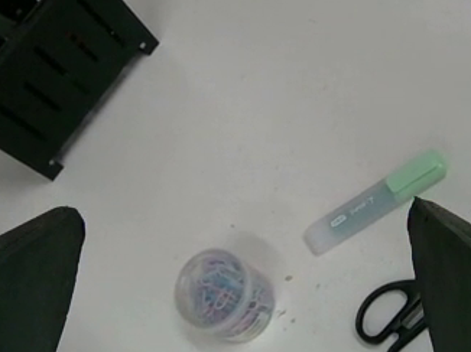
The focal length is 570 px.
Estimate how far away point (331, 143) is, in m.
0.484
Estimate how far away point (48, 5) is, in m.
0.512
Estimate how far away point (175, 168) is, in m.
0.535
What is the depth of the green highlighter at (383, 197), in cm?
43.3
